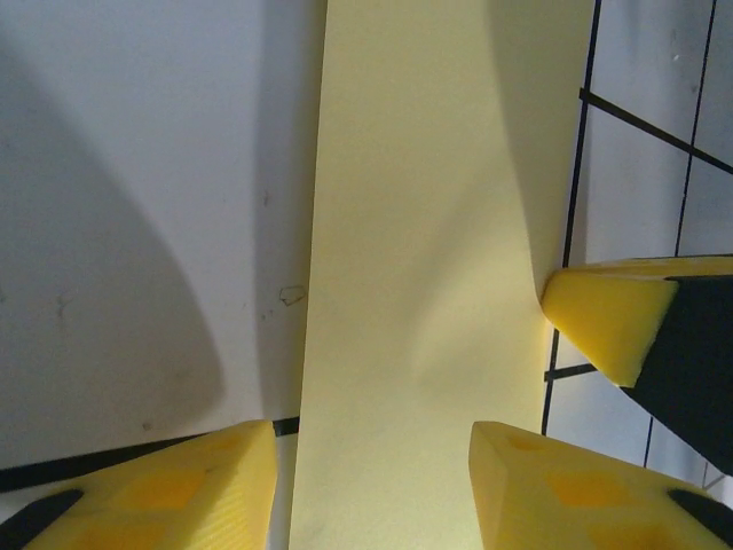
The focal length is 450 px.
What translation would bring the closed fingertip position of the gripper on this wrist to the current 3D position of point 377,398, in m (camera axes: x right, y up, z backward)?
(0.002, 0.003, -0.023)

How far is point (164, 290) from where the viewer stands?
83mm

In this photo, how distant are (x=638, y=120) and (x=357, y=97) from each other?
0.14 metres

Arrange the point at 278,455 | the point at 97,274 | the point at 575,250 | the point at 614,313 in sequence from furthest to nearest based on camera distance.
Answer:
the point at 575,250 → the point at 614,313 → the point at 278,455 → the point at 97,274

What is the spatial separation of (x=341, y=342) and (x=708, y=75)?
0.762 ft

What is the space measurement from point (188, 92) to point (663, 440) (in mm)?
279

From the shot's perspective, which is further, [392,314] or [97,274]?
[392,314]

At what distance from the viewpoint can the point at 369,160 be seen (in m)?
0.11

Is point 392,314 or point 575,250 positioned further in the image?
point 575,250

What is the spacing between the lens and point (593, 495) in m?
0.07

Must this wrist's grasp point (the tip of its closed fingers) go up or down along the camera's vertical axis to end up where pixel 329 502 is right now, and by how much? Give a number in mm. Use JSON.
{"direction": "down", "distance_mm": 22}

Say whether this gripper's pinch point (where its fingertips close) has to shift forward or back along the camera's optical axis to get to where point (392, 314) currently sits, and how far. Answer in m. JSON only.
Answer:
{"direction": "forward", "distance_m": 0.023}

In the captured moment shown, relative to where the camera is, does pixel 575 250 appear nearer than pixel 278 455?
No

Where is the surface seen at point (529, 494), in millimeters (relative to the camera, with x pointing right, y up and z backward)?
(23, -31, -64)

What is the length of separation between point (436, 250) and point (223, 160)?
6.1 cm

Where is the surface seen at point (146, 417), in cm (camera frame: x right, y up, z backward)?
(-4.1, -2.6, -8.4)

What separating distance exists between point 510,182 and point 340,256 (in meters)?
0.07

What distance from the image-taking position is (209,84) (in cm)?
8.3

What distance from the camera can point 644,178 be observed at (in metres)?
0.19

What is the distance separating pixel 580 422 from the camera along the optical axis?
18.4 centimetres

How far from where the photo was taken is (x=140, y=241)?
0.08m

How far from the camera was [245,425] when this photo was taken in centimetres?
8.6

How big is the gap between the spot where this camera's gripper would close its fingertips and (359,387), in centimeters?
2.1

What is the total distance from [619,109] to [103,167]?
177mm

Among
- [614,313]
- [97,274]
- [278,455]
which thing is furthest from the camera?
[614,313]

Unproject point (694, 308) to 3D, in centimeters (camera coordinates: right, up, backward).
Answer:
(8.8, -0.8, -11.9)

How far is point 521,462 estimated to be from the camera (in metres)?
0.07
